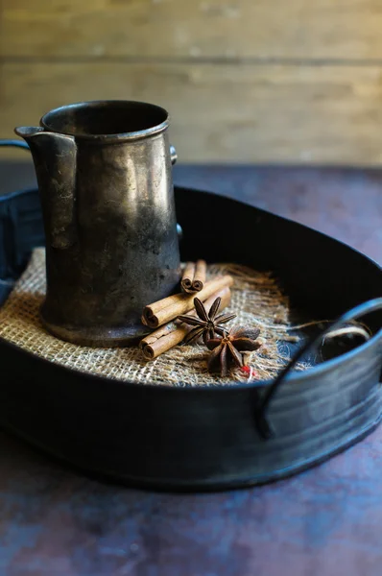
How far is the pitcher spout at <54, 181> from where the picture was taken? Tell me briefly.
It's roughly 22.1 in from the lens.
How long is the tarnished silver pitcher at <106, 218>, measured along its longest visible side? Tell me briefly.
I'd say 5.3 in.
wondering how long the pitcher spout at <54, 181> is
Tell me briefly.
Maybe 2.6 in.
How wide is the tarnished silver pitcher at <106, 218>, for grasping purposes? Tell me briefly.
About 2.9 in, judging by the image.
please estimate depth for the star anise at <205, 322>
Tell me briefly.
Around 23.6 in.
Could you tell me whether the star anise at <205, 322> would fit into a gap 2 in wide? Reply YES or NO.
YES.
